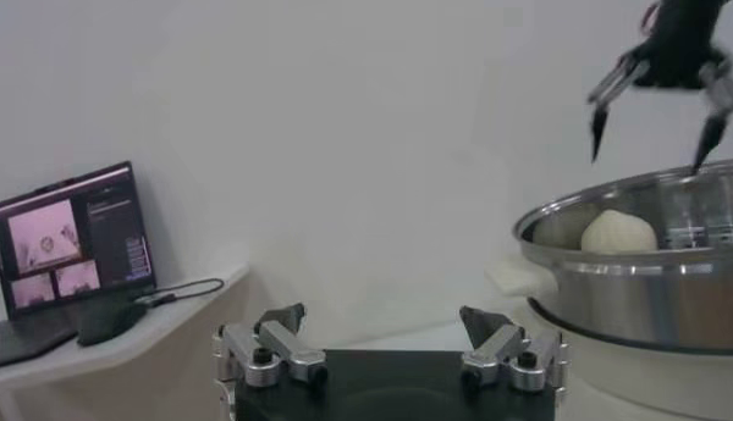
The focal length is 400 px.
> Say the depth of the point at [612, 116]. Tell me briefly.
The camera is 66.7cm from the point at [612, 116].
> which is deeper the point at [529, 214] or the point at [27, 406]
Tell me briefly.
I'd go with the point at [27, 406].
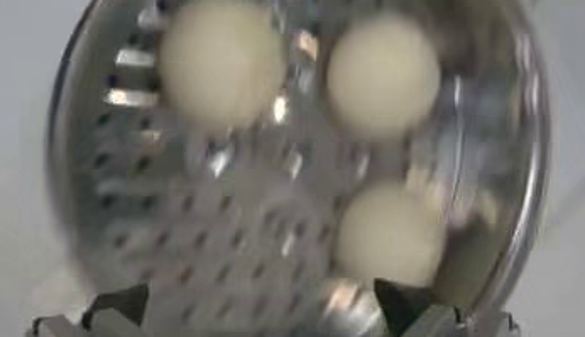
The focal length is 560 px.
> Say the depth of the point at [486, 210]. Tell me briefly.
The camera is 38.5cm from the point at [486, 210].
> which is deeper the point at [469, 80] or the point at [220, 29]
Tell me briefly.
I'd go with the point at [469, 80].
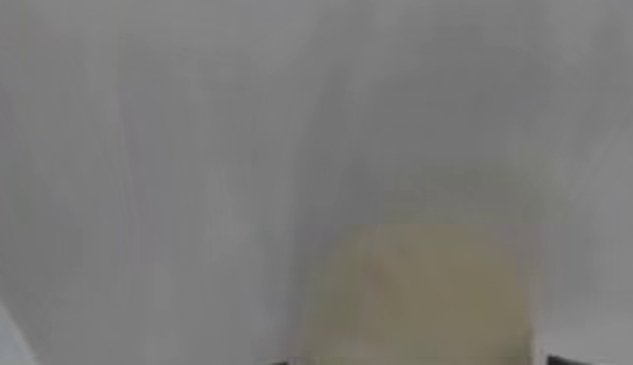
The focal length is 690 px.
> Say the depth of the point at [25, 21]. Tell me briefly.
The camera is 20.4cm from the point at [25, 21].
